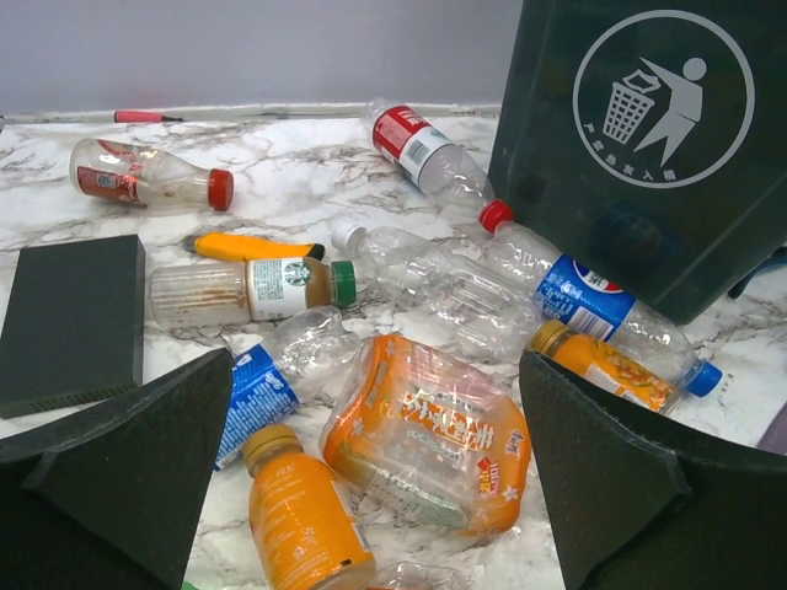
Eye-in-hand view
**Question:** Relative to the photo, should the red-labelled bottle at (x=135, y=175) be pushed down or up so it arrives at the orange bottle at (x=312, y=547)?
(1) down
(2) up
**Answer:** 1

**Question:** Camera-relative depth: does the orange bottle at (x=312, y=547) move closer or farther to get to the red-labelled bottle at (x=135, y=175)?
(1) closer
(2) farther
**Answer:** 2

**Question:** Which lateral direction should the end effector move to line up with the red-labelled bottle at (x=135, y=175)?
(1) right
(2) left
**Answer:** 2

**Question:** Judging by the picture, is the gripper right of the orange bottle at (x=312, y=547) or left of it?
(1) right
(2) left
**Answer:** 1

